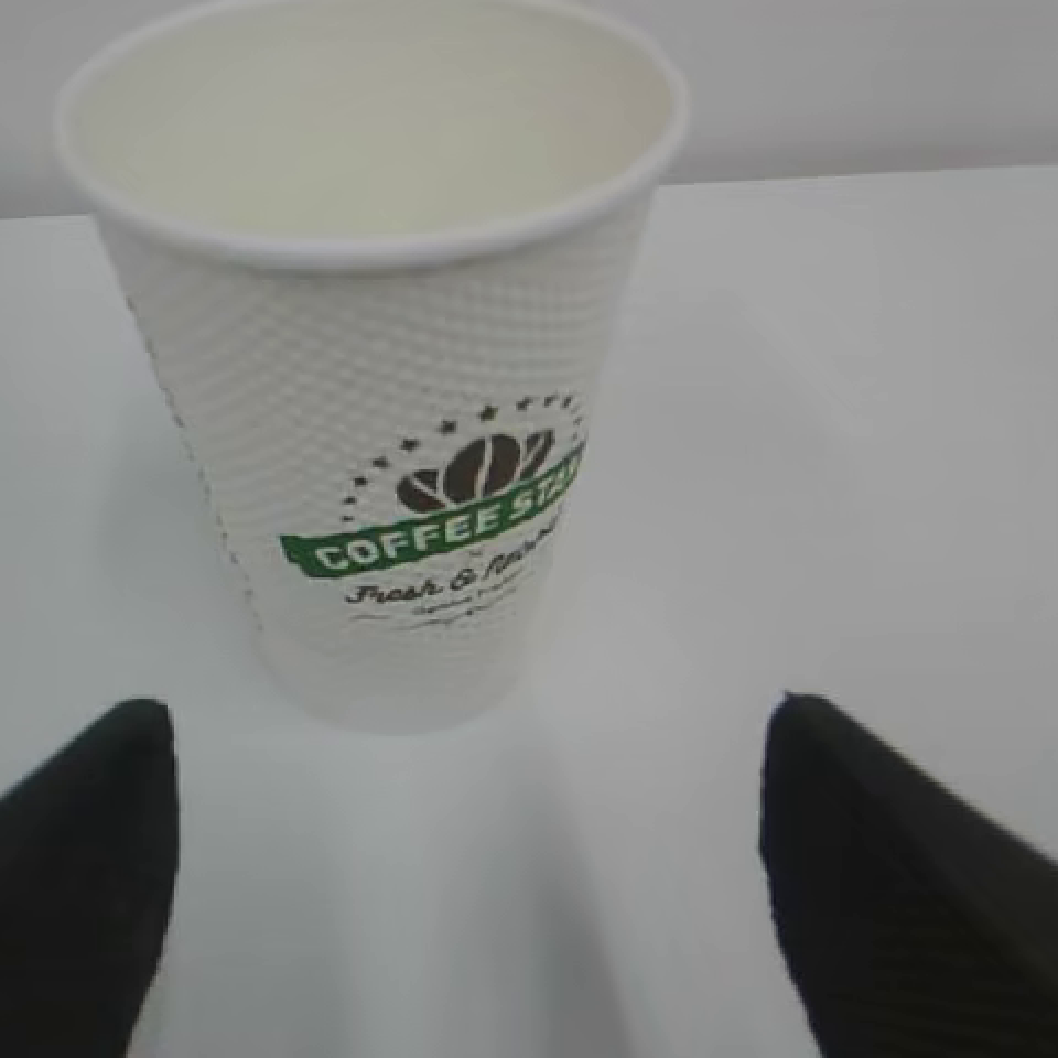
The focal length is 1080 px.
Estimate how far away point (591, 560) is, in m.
0.247
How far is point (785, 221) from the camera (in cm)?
36.3
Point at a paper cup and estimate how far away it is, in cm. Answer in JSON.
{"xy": [369, 208], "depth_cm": 20.4}
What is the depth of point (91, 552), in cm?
24.8
